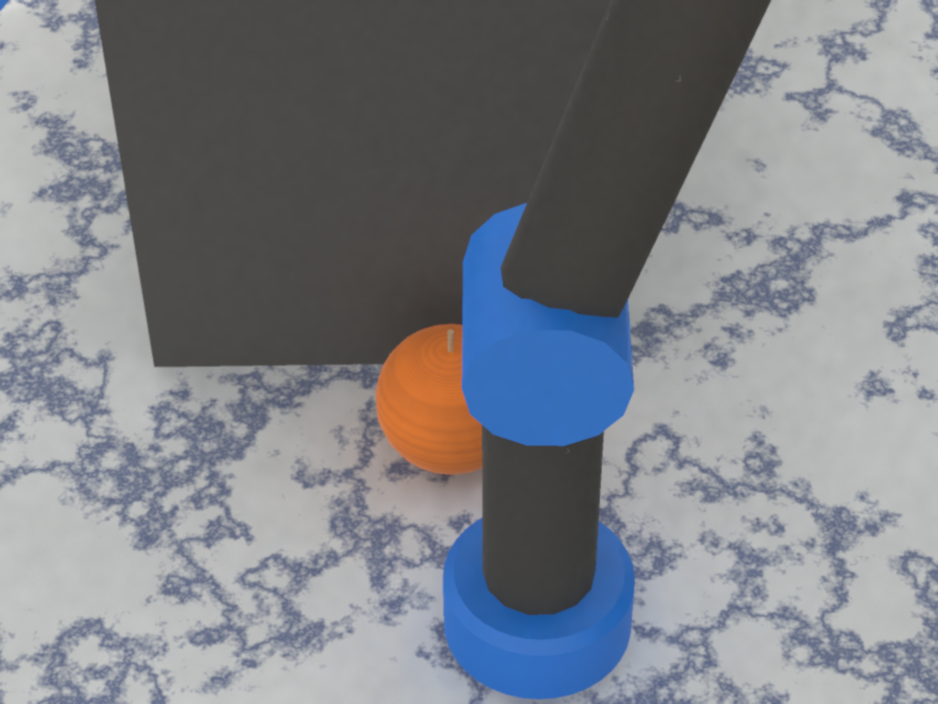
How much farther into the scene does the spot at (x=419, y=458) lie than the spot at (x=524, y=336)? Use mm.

around 184 millimeters

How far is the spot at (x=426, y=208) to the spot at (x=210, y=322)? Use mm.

around 110 millimeters

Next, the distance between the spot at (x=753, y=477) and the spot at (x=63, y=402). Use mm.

around 288 millimeters

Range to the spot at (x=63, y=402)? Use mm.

around 885 millimeters

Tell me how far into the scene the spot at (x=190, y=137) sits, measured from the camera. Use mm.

around 809 millimeters

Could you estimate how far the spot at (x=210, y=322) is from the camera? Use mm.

around 881 millimeters

